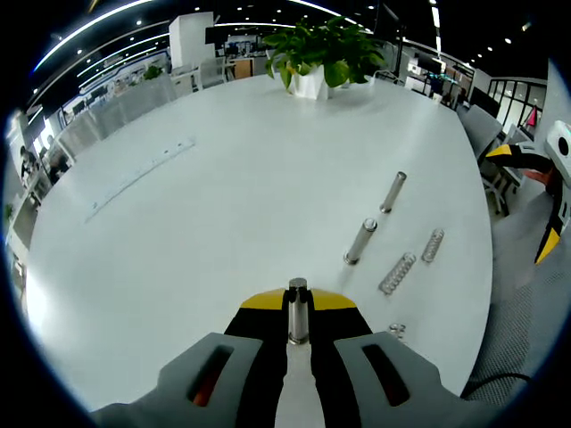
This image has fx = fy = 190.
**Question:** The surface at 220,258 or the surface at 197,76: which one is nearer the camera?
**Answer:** surface at 220,258

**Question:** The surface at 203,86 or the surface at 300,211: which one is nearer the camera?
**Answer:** surface at 300,211

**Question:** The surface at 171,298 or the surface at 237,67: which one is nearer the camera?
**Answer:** surface at 171,298

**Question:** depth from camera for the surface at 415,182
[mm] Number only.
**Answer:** 265

